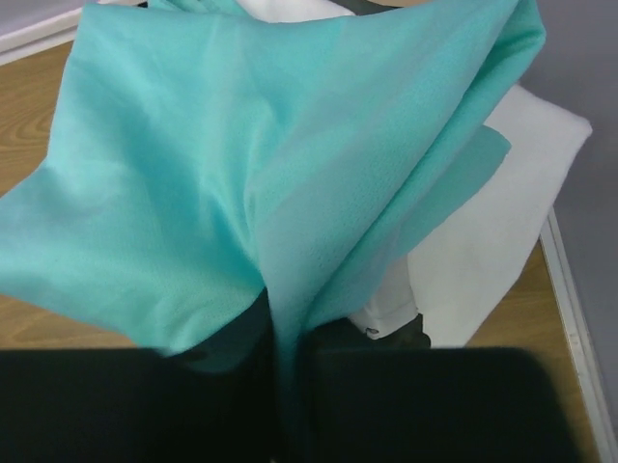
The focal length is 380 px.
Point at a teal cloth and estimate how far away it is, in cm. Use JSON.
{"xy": [235, 154], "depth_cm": 16.2}
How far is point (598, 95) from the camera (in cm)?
23.6
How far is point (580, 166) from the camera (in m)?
0.253
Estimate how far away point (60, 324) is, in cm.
32.5
